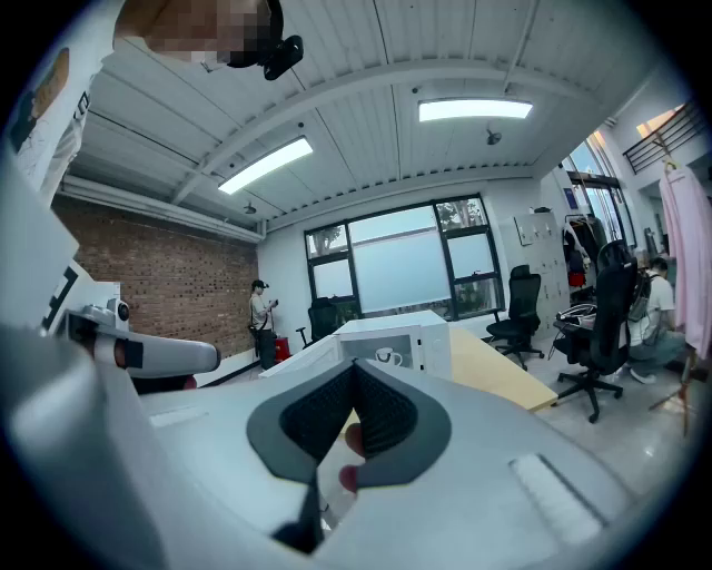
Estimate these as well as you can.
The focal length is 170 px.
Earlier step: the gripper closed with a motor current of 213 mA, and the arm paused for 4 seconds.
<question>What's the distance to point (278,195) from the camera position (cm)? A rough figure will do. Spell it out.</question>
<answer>two hundred forty-five centimetres</answer>
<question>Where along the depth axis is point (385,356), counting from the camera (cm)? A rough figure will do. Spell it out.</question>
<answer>sixty-four centimetres</answer>
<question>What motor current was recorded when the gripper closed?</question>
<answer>The motor current was 213 mA when the gripper closed.</answer>
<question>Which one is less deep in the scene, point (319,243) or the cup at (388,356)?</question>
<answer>the cup at (388,356)</answer>
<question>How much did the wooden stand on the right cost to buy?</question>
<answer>The photo can't tell us what the stand cost.</answer>
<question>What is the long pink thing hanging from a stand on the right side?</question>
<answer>A piece of clothing</answer>
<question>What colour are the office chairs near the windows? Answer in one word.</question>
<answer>Black</answer>
